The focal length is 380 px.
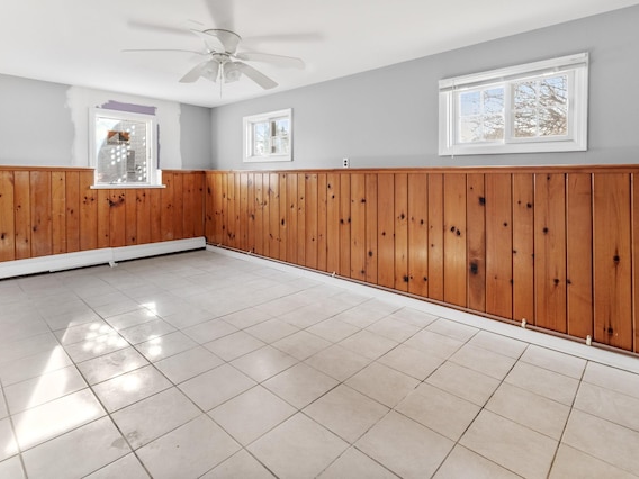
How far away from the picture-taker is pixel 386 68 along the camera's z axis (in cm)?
395

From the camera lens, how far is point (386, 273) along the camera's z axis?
3.79 meters

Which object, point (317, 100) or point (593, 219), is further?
point (317, 100)

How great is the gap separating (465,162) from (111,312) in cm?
341

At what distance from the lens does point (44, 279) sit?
4.41m

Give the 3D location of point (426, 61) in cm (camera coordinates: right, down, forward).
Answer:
(103, -170, 364)

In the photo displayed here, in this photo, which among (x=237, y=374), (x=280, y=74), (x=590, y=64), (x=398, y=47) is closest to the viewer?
(x=237, y=374)

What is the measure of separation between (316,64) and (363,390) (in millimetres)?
3229

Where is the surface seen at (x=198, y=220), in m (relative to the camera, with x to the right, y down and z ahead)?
(-2.00, -0.31, 6.29)

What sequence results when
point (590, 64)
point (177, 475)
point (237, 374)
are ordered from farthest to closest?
point (590, 64) > point (237, 374) > point (177, 475)

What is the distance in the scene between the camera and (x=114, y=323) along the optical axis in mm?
3089

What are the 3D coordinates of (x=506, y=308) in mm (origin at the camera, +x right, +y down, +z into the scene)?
(1466, 541, 2988)

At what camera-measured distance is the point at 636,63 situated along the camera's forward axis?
102 inches

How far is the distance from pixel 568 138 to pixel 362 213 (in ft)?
6.08

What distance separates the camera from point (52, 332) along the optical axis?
2890 mm

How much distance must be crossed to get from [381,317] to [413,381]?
107 centimetres

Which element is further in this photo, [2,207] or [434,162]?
[2,207]

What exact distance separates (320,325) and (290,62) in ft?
7.08

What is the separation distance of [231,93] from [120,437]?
15.3ft

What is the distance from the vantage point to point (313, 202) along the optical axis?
4476mm

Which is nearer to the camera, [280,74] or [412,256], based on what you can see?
[412,256]

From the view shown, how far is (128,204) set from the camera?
5.47 meters

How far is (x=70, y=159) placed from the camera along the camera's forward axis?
16.2 ft
